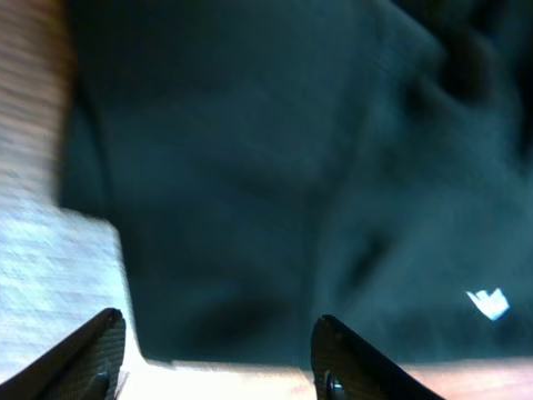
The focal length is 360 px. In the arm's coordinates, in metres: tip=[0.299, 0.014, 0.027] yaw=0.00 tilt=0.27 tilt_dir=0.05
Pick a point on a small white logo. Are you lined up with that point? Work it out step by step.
Small white logo: at (492, 303)
Where the gripper would land: (191, 251)
Error right in the image ≈ 0.166 m
Error up in the image ≈ -0.061 m
Image right, in the arm's axes = (cos(yaw), sin(yaw)) = (cos(0.00), sin(0.00)) = (1.000, 0.000)
Image up, in the arm's axes = (-sin(yaw), cos(yaw)) = (0.000, 1.000)
Move = error right · image right + error up · image up = 0.166 · (1.000, 0.000) + (-0.061) · (0.000, 1.000) = (0.166, -0.061) m
Target = tip + move = (0.299, 0.014) + (0.166, -0.061) = (0.465, -0.047) m
Length of the move = √(0.166² + (-0.061)²) = 0.177 m
Lined up (within 0.02 m)? 0.177 ≥ 0.02, so no
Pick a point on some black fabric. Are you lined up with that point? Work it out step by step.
Black fabric: at (322, 148)
Where the gripper would land: (191, 251)
Error right in the image ≈ 0.046 m
Error up in the image ≈ 0.036 m
Image right, in the arm's axes = (cos(yaw), sin(yaw)) = (cos(0.00), sin(0.00)) = (1.000, 0.000)
Image up, in the arm's axes = (-sin(yaw), cos(yaw)) = (0.000, 1.000)
Move = error right · image right + error up · image up = 0.046 · (1.000, 0.000) + 0.036 · (0.000, 1.000) = (0.046, 0.036) m
Target = tip + move = (0.299, 0.014) + (0.046, 0.036) = (0.345, 0.050) m
Length of the move = √(0.046² + 0.036²) = 0.058 m
Lined up (within 0.02 m)? 0.058 ≥ 0.02, so no
